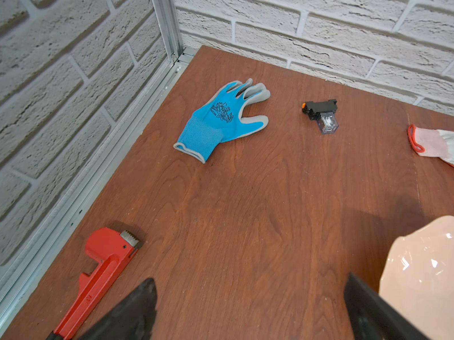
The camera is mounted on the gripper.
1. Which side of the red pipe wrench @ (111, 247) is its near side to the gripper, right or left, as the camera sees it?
Right.
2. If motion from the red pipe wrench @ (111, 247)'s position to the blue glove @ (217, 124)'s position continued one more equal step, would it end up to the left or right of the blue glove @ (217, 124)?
Right.
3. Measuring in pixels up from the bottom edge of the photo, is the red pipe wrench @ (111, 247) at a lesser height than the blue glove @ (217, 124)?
Yes.
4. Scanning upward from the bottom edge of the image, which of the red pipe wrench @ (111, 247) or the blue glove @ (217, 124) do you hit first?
The red pipe wrench.
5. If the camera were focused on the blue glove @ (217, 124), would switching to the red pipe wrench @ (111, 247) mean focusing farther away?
No.
